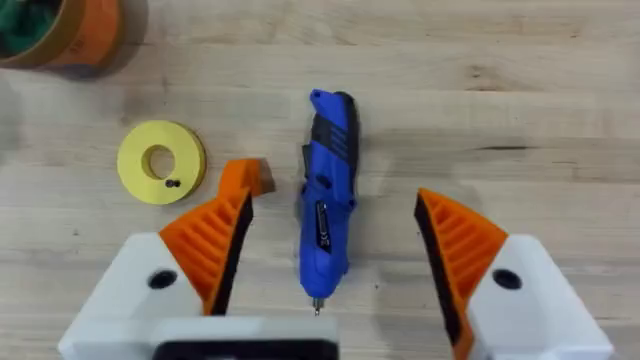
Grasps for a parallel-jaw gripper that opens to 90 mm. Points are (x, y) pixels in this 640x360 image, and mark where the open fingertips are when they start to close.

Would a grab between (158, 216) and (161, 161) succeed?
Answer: Yes

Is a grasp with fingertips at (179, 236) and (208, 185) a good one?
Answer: No

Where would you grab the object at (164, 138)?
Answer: [[164, 111], [165, 160]]

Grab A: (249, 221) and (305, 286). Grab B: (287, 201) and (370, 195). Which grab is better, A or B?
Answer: B

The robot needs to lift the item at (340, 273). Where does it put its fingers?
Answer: [[292, 191], [365, 193]]

